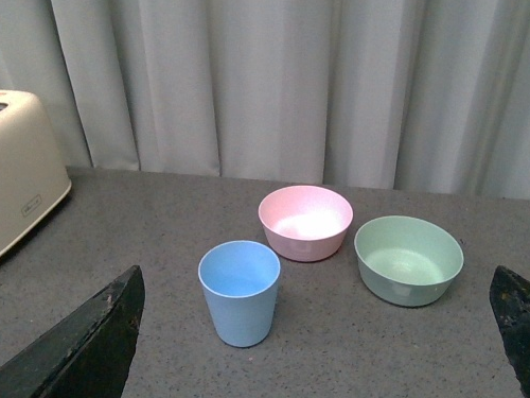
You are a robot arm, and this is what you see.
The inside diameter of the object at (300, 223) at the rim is 114 mm.
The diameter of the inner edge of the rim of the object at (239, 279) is 72 mm.
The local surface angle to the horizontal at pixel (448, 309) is 0 deg.
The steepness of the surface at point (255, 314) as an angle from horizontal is 82 deg.
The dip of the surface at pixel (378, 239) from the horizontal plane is 68 deg.
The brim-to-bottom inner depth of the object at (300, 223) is 44 mm.
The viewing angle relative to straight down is 57 deg.
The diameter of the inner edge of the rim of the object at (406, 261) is 111 mm.
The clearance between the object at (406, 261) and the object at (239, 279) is 96 mm.
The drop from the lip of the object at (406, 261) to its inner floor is 43 mm.
